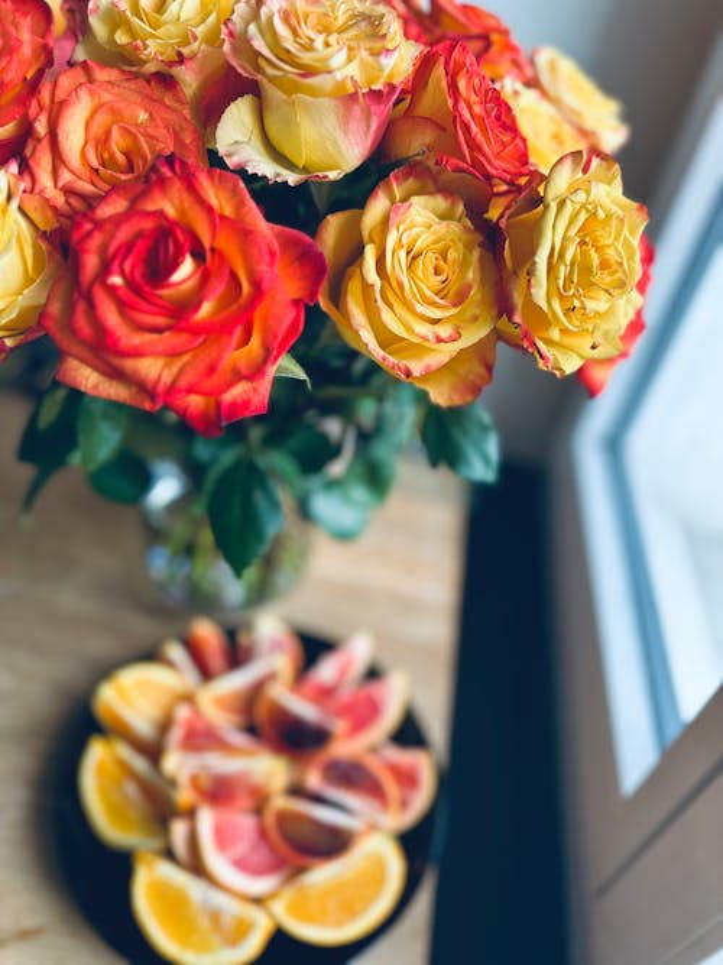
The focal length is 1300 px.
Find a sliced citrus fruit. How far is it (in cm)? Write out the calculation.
Location: (343, 893)
Endpoints: (284, 929), (405, 858)
Apparent size = √((405 − 284)² + (929 − 858)²) = 140 px
Physical size ≈ 6.9 cm
Depth = focal length × physical size / apparent size = 1300 × 6.9 / 140 = 64.1 cm
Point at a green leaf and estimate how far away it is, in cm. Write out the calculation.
Location: (245, 512)
Endpoints: (242, 572), (246, 457)
Apparent size = √((246 − 242)² + (572 − 457)²) = 115 px
Physical size ≈ 5.1 cm
Depth = focal length × physical size / apparent size = 1300 × 5.1 / 115 = 57.7 cm
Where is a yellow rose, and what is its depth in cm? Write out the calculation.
Location: (415, 285)
Endpoints: (375, 190), (464, 404)
Apparent size = √((464 − 375)² + (404 − 190)²) = 232 px
Physical size ≈ 8.6 cm
Depth = focal length × physical size / apparent size = 1300 × 8.6 / 232 = 48.2 cm
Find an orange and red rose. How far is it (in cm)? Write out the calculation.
Location: (181, 297)
Endpoints: (57, 343), (314, 245)
Apparent size = √((314 − 57)² + (343 − 245)²) = 275 px
Physical size ≈ 9.8 cm
Depth = focal length × physical size / apparent size = 1300 × 9.8 / 275 = 46.3 cm
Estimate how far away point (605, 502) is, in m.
0.90
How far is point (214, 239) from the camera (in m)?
0.46
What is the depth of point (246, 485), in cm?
59.4
